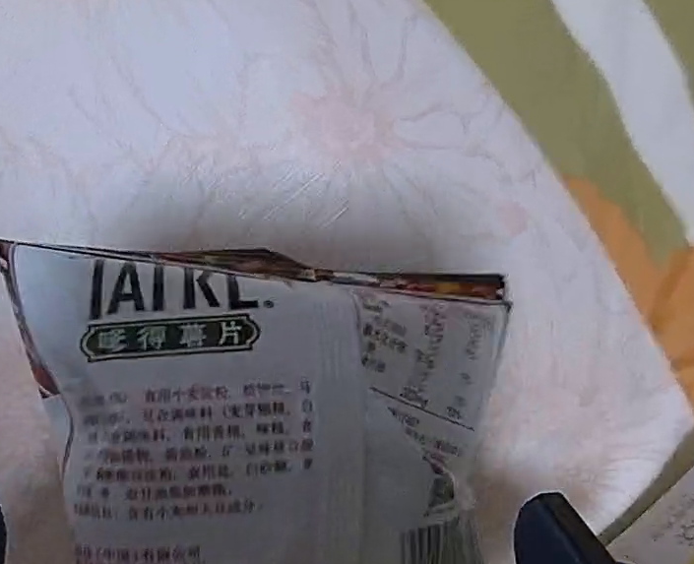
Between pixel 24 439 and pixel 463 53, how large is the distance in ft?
0.530

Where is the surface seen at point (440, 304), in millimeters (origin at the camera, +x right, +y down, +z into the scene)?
(21, 5, 132)

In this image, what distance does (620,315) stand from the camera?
0.172 m

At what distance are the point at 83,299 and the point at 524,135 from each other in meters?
0.127

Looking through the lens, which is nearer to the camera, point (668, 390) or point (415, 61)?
point (415, 61)

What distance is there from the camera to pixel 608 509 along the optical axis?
170 millimetres

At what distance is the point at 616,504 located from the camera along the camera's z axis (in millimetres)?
171

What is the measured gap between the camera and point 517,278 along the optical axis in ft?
0.526

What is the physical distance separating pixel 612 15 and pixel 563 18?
3.7cm

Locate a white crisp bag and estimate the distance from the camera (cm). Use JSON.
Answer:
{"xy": [255, 442], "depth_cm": 9.6}

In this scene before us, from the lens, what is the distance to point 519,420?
0.162 meters

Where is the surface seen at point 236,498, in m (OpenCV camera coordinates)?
(-0.018, 0.036, 0.094)

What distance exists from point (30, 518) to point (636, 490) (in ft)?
0.610

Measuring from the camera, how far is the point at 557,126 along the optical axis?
12.12 inches

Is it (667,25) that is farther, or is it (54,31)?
(667,25)

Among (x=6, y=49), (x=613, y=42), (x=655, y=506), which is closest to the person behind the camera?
(x=6, y=49)

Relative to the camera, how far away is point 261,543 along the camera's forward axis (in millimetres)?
96

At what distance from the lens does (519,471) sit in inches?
6.43
